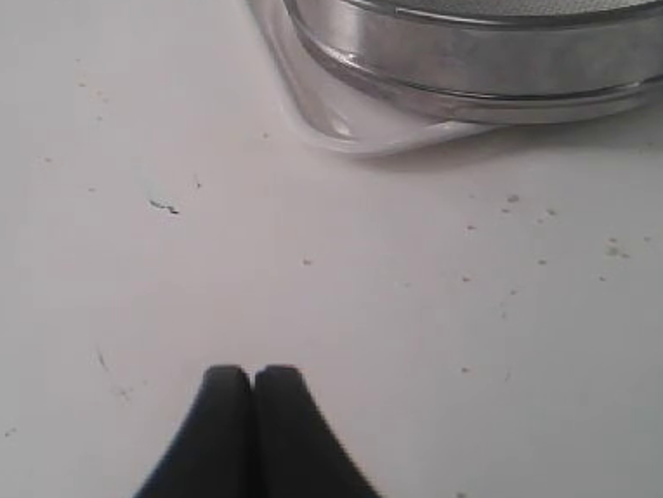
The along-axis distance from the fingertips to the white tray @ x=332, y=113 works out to 244 millimeters.
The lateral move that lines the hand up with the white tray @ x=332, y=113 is 37 millimeters right.
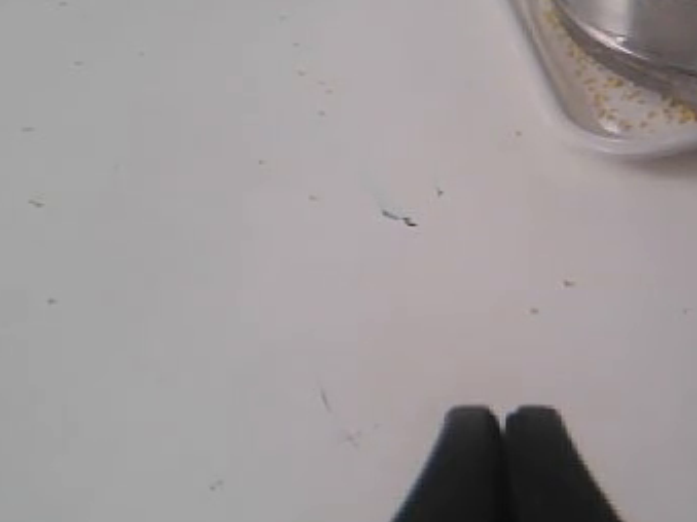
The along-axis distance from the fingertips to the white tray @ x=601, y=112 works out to 240 millimeters.
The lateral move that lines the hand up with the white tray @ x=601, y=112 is 38 millimeters right.
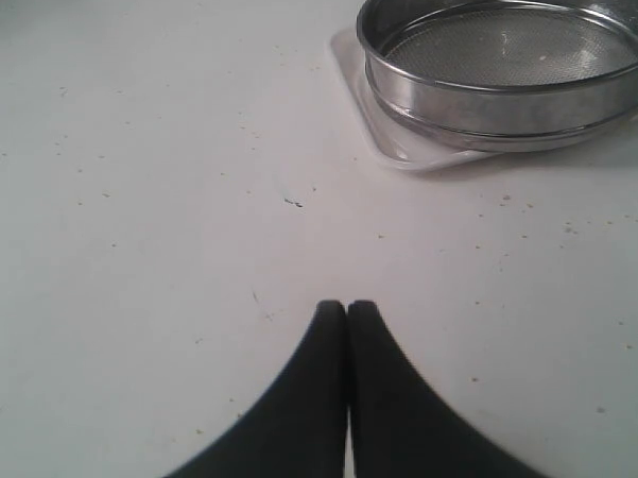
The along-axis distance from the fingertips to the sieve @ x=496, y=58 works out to 315 millimeters.
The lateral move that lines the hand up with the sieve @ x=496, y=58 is 120 millimeters right.
